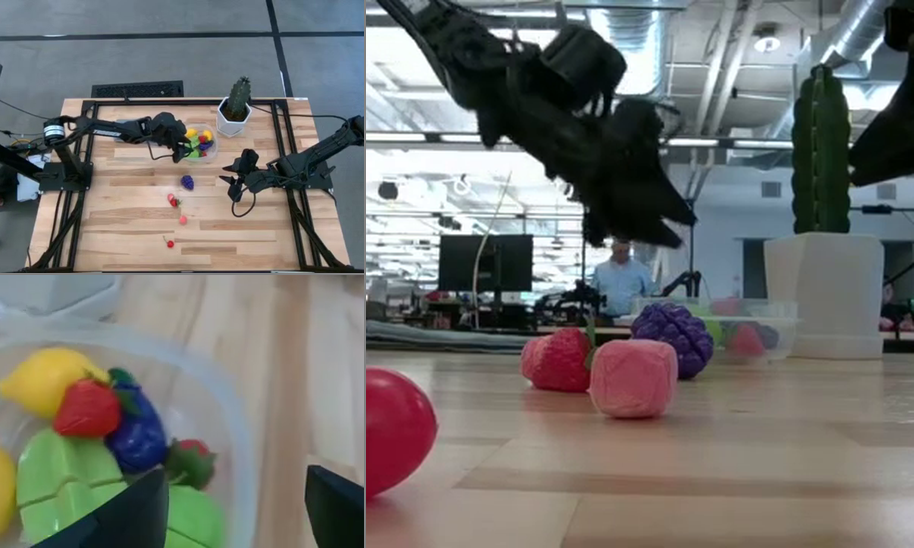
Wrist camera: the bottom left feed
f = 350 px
Q: Hey, how wide's the red strawberry at pixel column 86, row 409 (centimeters)? A rough figure will do.
A: 3
